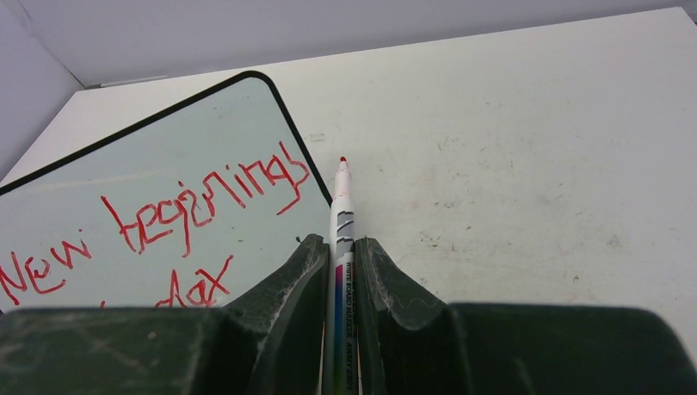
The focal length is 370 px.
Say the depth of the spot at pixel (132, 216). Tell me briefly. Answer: About 0.319 m from the camera.
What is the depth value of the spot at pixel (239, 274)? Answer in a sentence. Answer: The depth is 0.345 m.
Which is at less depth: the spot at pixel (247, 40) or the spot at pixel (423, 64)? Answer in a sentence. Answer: The spot at pixel (423, 64) is closest.
